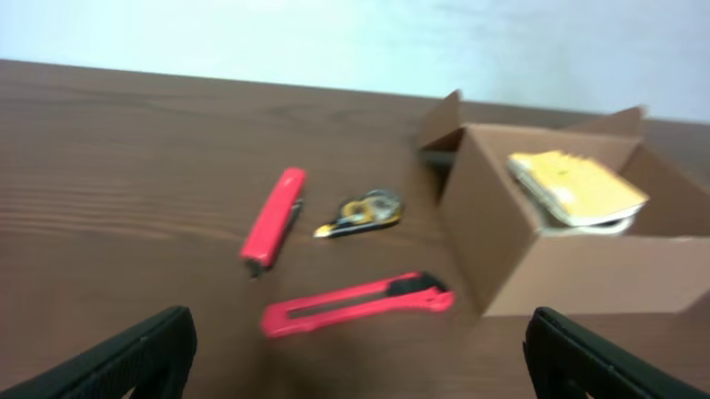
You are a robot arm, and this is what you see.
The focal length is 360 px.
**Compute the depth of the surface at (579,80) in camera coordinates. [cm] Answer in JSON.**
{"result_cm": 62.2}

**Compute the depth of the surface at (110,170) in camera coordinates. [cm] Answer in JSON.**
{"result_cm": 36.4}

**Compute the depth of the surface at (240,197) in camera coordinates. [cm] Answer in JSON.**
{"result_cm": 35.8}

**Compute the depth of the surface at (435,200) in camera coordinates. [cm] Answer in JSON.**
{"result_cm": 40.1}

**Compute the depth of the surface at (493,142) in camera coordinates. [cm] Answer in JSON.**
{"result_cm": 34.3}

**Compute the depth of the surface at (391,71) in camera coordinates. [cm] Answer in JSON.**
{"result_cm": 58.6}

